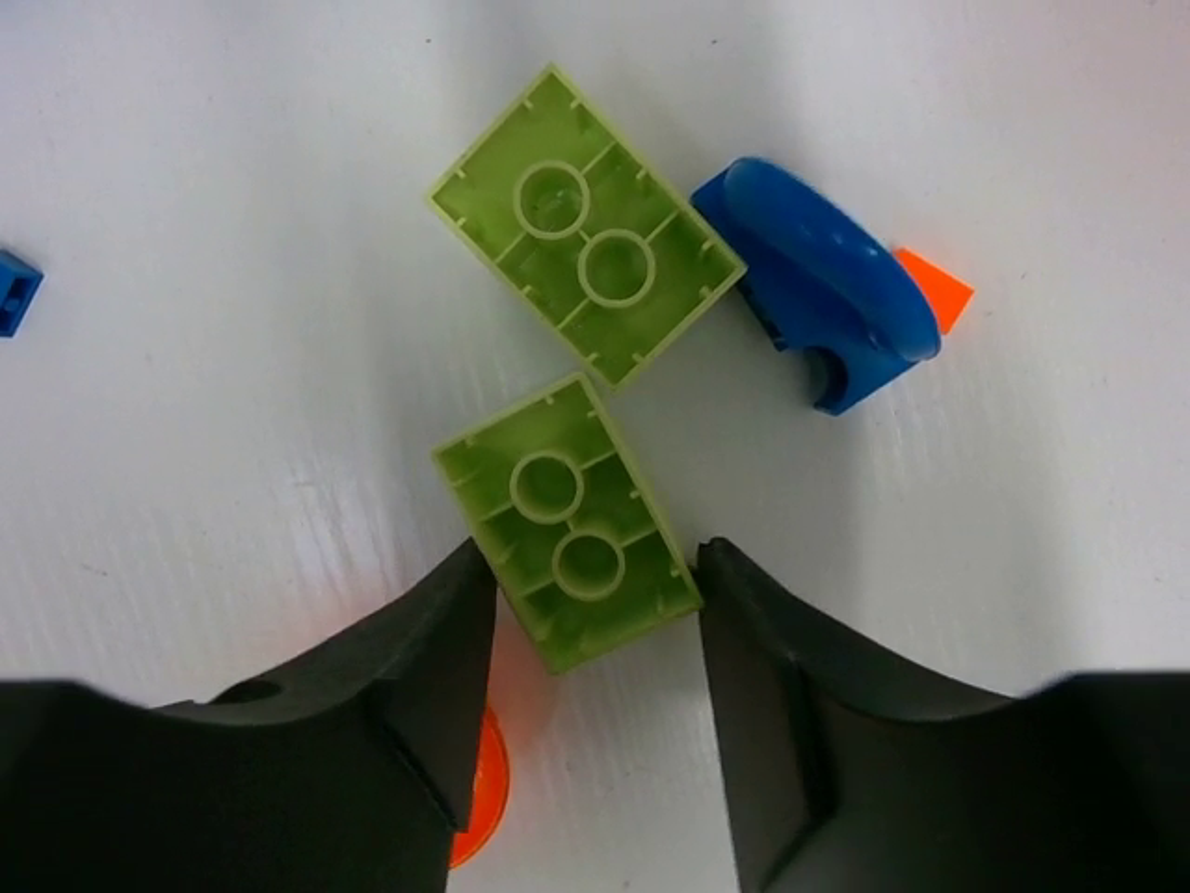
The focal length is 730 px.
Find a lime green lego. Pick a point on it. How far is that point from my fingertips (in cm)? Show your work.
Where the fingertips would meet: pixel (594, 562), depth ≈ 14.9 cm
Lime green lego: pixel (551, 199), depth ≈ 12.5 cm
Forward = object depth − fingertip depth = 12.5 − 14.9 = -2.4 cm
Right of the fingertips ≈ -0.7 cm
Down from the fingertips ≈ -6.5 cm
Total distance = √(forward² + right² + down²) = √((-2.4)² + (-0.7)² + (-6.5)²) = 7.0 cm
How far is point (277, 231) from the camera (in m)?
0.15
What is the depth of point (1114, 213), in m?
0.14
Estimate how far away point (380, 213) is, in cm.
14.6
